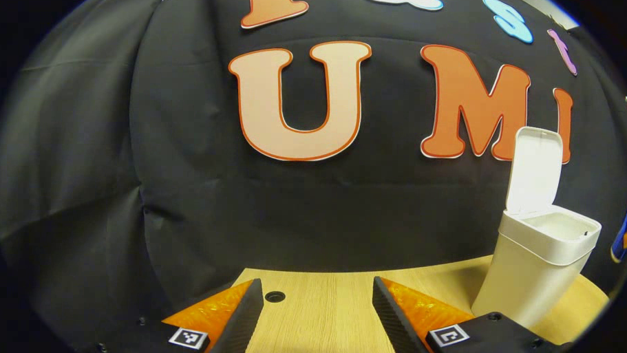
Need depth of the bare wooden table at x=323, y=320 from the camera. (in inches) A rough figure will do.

17 inches, roughly.

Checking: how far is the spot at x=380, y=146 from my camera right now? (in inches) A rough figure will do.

I'd say 19 inches.

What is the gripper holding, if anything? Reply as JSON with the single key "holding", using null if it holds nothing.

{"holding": null}

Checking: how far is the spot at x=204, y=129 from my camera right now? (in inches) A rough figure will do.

That's 20 inches.

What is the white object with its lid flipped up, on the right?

A small bin

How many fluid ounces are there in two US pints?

There are 32 US fluid ounces in two US pints.

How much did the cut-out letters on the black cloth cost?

Can't tell from the photo

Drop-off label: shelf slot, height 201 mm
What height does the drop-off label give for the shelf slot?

The label gives a height of 201 mm.

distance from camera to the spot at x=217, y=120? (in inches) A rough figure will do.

The depth is 20 inches.

